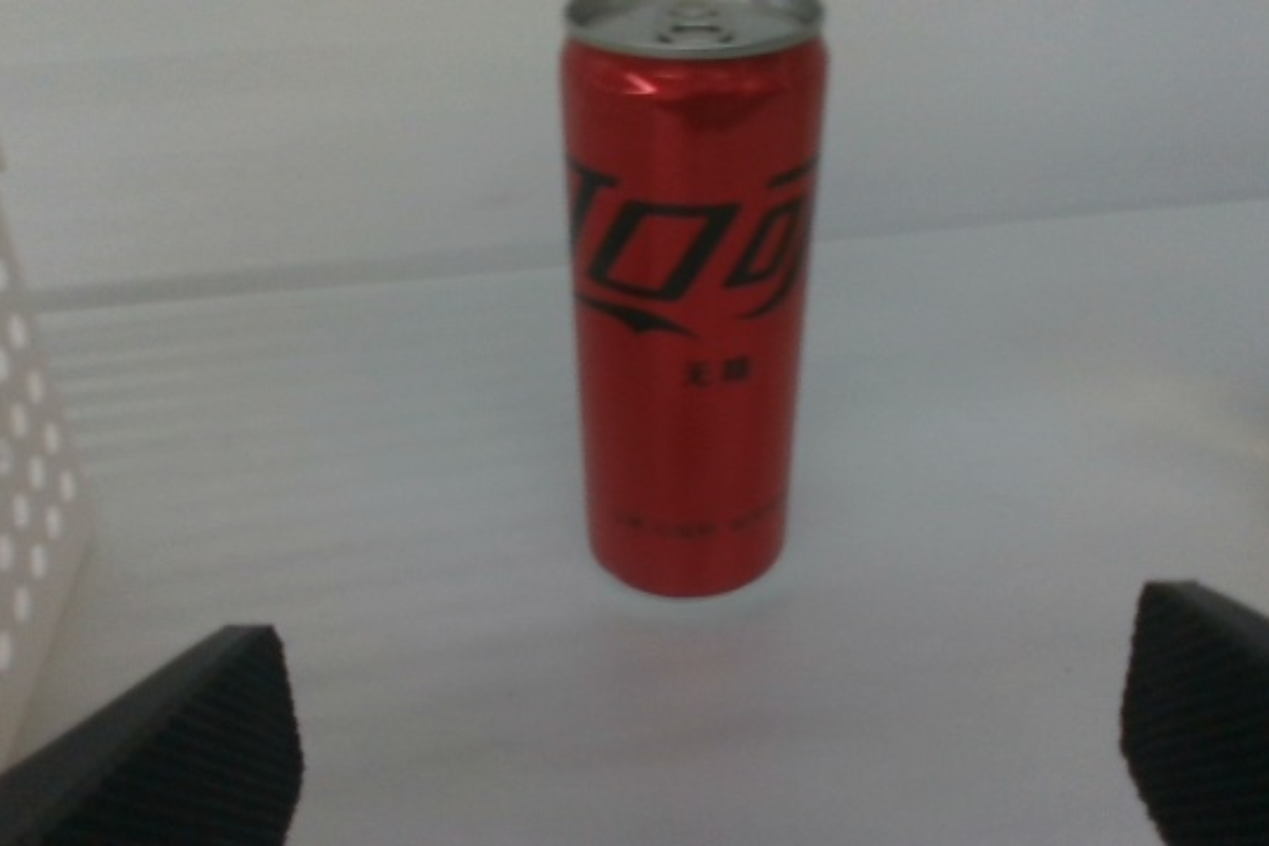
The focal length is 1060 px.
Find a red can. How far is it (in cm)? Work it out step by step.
Position in the image: (687, 306)
Opposite edges: (574, 298), (802, 298)
Size in the image = 802 - 574 = 228 px
Physical size: about 5.1 cm
Depth = focal length * physical size / size in the image = 1060 * 5.1 / 228 = 23.7 cm
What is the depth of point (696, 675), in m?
0.277
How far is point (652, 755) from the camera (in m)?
0.256
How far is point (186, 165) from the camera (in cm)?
43.8
